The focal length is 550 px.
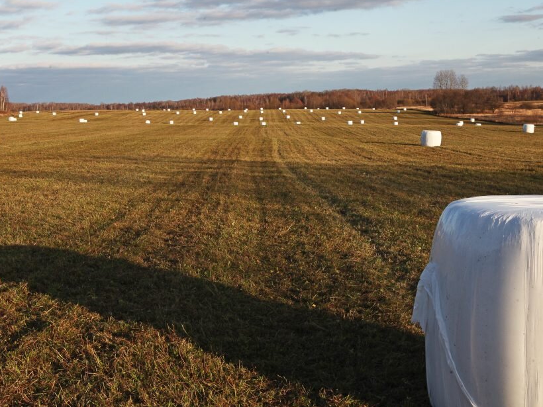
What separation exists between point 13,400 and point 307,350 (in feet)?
7.76

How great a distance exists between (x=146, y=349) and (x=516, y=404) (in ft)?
9.63

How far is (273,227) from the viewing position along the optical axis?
977 cm

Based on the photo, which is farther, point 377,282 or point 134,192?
point 134,192

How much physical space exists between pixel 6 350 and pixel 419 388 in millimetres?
3458

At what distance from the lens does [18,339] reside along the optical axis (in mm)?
4933

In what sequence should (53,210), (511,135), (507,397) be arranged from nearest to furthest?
(507,397) → (53,210) → (511,135)

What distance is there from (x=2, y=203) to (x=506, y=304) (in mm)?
11366

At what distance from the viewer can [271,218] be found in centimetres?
1054

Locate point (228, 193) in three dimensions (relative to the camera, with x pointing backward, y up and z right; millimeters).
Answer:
(-13730, 250, -1092)

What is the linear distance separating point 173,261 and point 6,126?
176 feet

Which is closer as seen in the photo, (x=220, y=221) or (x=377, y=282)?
(x=377, y=282)

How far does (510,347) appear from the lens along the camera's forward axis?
3171 mm

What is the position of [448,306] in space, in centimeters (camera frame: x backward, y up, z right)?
(-362, -67, 115)

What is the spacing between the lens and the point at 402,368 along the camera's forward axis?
4504 mm

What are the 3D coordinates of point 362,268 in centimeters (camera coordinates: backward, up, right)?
(-735, -86, 121)

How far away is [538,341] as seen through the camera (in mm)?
3121

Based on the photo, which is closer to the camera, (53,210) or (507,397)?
(507,397)

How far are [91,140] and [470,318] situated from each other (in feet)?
116

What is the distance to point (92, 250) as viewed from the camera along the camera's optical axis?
8117mm

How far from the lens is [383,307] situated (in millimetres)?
5921

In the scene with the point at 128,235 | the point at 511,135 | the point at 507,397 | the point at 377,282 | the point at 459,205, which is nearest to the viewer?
the point at 507,397

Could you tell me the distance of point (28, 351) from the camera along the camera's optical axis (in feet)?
15.3
